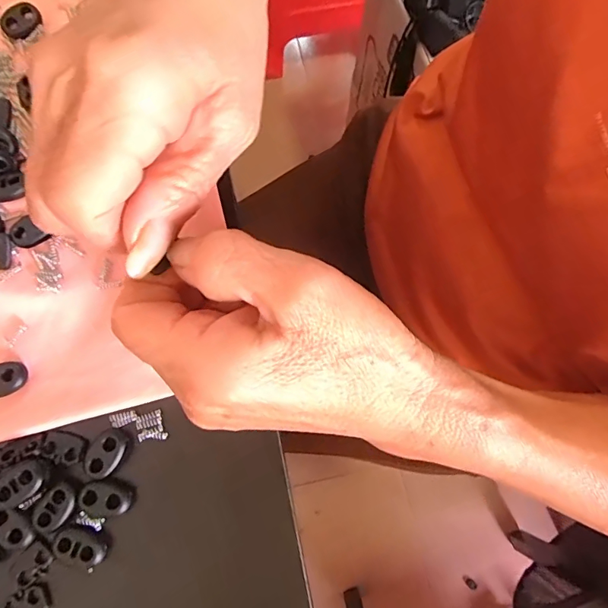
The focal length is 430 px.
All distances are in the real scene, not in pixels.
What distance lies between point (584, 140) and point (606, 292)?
68 mm

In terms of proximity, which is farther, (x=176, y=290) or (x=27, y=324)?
(x=27, y=324)

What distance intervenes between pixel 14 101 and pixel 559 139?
0.28m

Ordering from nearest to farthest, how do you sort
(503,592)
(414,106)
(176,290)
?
(176,290)
(414,106)
(503,592)

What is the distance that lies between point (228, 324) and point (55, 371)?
0.371 feet

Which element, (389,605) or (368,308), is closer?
(368,308)

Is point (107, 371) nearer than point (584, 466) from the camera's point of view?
No

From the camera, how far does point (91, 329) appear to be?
20.7cm

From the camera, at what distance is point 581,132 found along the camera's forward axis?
0.620ft

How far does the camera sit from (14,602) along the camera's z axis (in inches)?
7.07

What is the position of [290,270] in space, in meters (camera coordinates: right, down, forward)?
(-0.004, -0.011, 0.135)

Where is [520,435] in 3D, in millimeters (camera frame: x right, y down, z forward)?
(80, 48, 159)

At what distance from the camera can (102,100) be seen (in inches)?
4.64

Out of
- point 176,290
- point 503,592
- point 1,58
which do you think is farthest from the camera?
point 503,592

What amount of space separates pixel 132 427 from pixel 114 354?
35 mm

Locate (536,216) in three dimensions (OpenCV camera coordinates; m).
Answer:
(0.117, -0.044, 0.218)

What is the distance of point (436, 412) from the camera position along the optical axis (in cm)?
15.3

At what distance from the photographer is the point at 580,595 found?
59.9 cm

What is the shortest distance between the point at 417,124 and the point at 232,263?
0.25m

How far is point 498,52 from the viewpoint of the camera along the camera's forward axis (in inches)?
8.72

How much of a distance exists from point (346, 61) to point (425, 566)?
119.8cm

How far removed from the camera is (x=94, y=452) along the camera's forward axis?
19.0cm

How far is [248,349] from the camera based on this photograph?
0.13 metres
